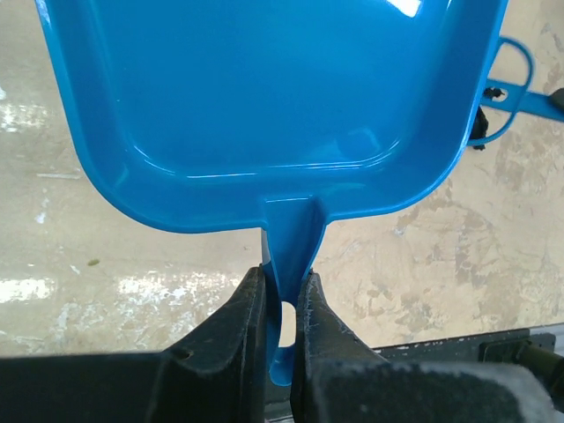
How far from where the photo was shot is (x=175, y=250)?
0.322 meters

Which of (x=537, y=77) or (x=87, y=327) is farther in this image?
(x=537, y=77)

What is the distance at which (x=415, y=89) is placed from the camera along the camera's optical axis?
12.9 centimetres

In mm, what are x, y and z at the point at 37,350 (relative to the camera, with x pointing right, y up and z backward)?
(-178, -101, -284)

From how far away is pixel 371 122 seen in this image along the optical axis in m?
0.133

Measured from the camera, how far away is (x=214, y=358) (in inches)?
2.80

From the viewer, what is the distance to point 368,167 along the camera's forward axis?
13.7 centimetres

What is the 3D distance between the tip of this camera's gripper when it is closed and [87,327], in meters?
0.222

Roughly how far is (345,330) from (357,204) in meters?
0.046

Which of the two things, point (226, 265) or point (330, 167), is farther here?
point (226, 265)

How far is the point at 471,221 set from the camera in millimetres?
493

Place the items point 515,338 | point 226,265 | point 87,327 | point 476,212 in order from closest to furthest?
point 87,327
point 226,265
point 476,212
point 515,338

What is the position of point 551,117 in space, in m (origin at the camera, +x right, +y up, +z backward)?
(0.230, 0.080, -0.308)

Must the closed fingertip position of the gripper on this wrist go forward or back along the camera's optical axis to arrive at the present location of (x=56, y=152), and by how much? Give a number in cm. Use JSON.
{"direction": "forward", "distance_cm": 12.8}

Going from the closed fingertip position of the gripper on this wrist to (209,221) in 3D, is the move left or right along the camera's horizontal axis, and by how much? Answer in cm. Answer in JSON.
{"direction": "left", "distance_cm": 2.3}

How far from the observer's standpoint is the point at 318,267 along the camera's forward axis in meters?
0.389

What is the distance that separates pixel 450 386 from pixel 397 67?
0.381 ft

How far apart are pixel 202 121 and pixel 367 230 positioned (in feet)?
1.045

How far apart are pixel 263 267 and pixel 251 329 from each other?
5.1 cm

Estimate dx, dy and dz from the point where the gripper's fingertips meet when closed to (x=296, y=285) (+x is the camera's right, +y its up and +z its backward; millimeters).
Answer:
(4, 0, 18)

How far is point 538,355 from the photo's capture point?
54.1 cm

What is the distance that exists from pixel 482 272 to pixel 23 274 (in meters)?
0.527

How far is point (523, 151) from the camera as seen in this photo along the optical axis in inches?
20.76

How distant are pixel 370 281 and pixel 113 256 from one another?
26.6 centimetres

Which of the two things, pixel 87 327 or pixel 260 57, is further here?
pixel 87 327

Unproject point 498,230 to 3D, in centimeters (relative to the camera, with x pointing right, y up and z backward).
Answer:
(31.1, -2.7, -52.3)

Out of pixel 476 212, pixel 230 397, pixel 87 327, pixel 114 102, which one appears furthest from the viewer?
pixel 476 212
